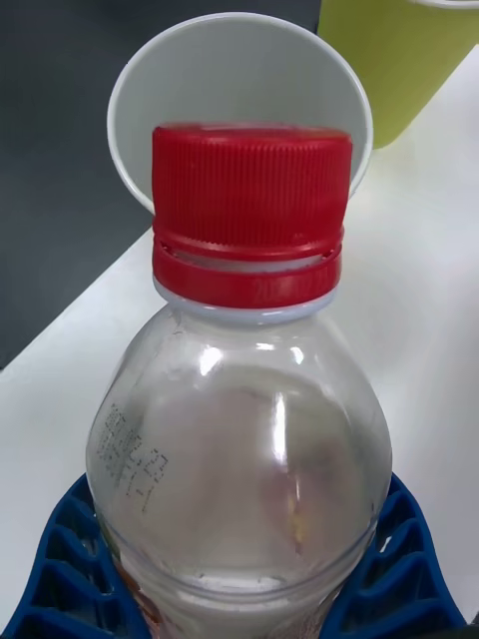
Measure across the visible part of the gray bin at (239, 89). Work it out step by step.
Physical size: about 20.7 cm
Opposite edges: (106, 120), (366, 98)
Apparent size = sqrt((366 - 106)^2 + (120 - 98)^2) = 261 px
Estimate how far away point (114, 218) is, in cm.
53.3
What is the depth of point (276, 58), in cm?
35.3
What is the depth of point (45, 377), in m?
0.47
